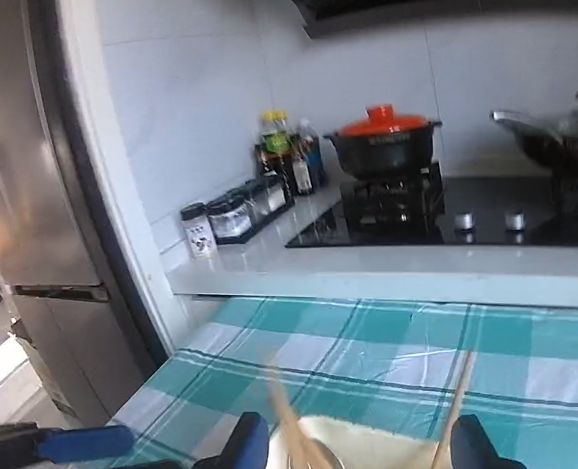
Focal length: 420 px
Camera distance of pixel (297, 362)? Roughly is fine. 55 centimetres
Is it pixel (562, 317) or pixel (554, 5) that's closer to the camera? Pixel (562, 317)
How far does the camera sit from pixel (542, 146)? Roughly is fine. 61 centimetres
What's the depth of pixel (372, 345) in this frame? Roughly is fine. 54 centimetres
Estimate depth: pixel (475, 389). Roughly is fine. 41 centimetres
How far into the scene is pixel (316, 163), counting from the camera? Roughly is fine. 118 centimetres
